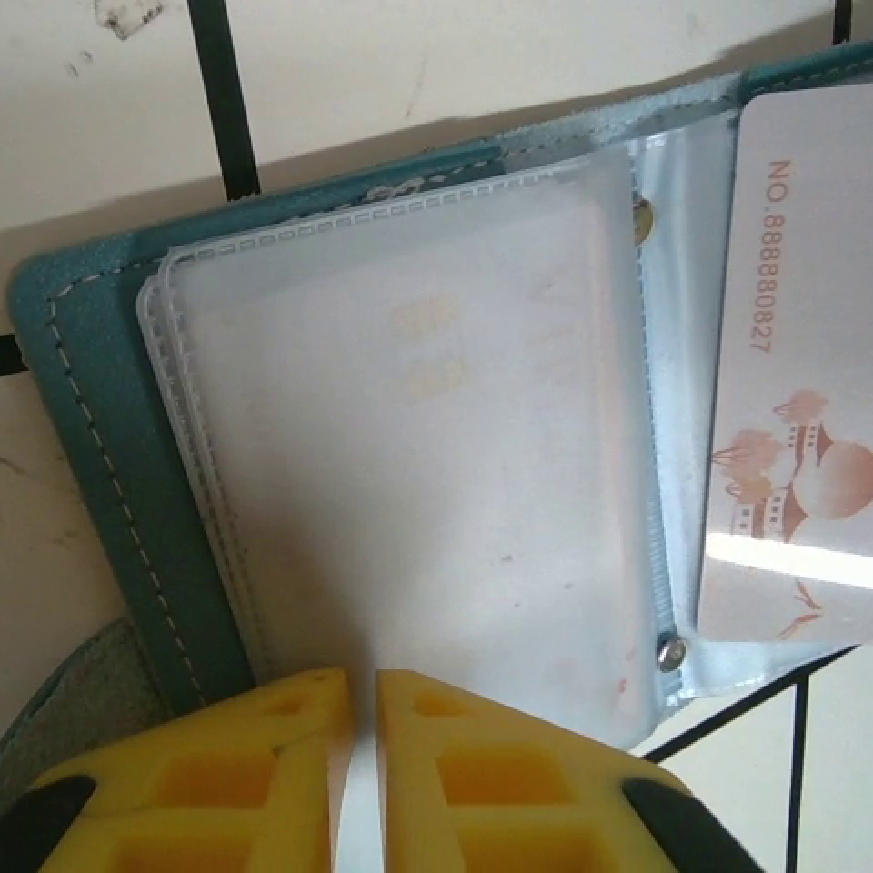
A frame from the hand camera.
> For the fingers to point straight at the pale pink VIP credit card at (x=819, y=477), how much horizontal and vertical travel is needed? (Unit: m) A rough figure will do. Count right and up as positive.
(0.07, 0.02)
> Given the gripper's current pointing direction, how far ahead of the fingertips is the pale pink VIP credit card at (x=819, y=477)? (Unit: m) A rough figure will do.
0.03
